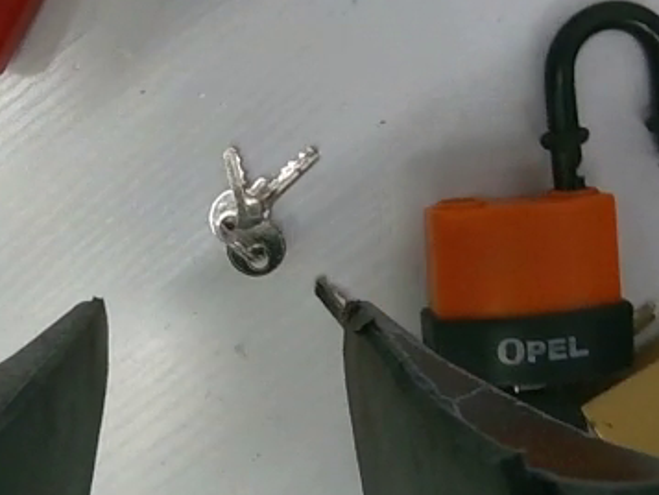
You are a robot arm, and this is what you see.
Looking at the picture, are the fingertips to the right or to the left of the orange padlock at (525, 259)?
Left.

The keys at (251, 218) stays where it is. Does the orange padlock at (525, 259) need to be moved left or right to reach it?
Left.

